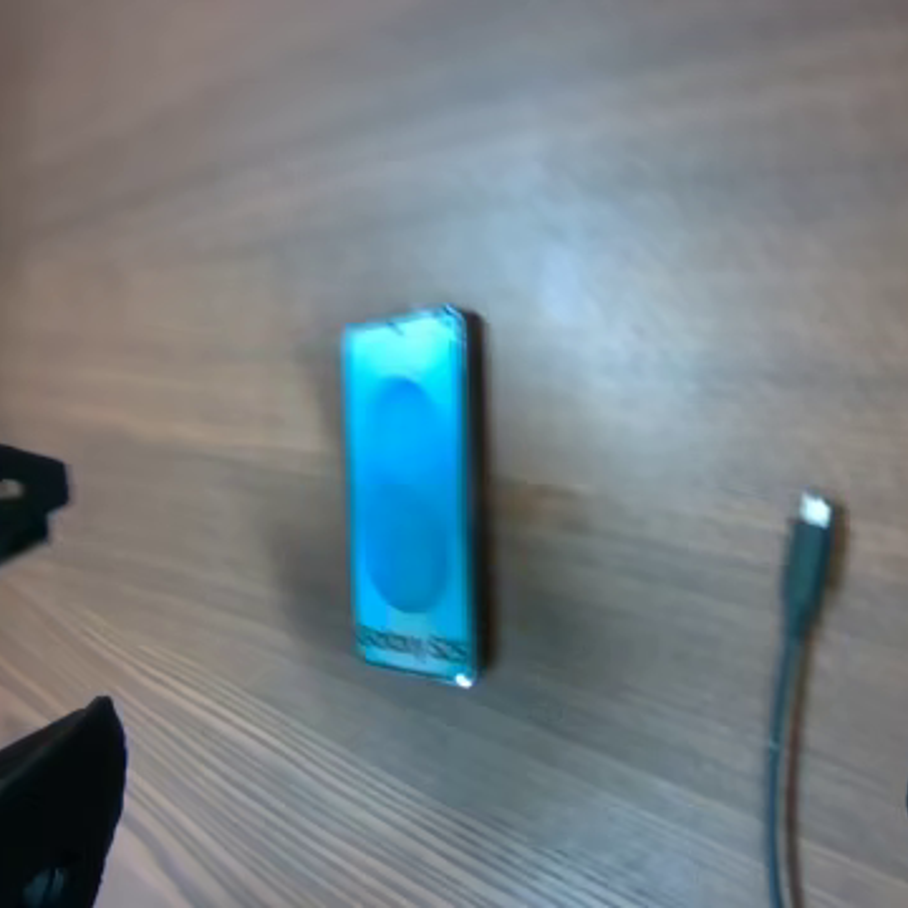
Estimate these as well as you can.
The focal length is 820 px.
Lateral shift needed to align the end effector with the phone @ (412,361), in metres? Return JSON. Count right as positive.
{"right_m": -0.044}
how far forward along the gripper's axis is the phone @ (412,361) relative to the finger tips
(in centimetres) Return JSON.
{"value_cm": 24.0}
